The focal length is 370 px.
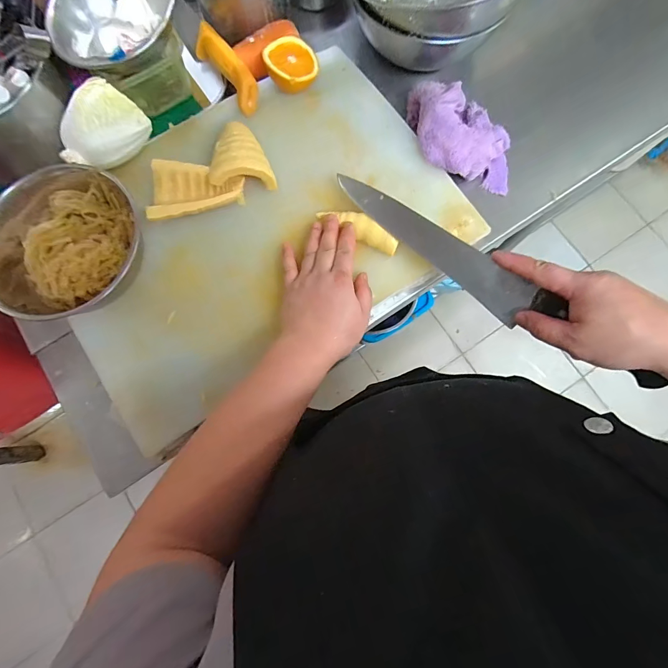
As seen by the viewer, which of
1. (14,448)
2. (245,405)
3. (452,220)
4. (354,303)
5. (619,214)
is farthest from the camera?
(619,214)

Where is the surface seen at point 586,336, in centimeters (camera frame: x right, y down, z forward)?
(21.4, 0.2, 30.9)

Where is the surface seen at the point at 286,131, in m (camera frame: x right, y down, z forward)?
(-0.062, -0.262, 0.472)

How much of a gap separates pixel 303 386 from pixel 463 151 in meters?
0.36

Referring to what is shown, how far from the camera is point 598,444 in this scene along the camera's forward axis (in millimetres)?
218

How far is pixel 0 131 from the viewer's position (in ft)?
1.40

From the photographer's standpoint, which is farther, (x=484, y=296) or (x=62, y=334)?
(x=62, y=334)

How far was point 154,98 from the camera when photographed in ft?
1.63

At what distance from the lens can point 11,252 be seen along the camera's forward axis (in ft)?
1.35

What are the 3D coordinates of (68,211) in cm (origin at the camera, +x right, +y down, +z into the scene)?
(-29.9, -13.8, 41.1)

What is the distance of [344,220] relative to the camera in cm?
43.4

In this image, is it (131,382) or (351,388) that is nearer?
(131,382)

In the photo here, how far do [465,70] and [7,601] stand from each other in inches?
70.67

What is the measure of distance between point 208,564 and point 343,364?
1065 mm

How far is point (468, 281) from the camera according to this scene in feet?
1.31

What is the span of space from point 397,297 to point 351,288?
0.10 meters

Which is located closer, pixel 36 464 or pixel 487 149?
pixel 487 149

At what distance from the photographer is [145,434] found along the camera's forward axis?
1.347 feet

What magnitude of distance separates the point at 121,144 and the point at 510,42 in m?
0.83

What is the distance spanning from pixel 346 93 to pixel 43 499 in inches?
57.62

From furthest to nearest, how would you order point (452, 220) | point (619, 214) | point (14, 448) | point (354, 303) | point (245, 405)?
point (619, 214) > point (14, 448) > point (452, 220) > point (354, 303) > point (245, 405)

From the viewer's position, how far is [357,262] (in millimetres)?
451

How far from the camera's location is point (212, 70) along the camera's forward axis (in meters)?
0.52
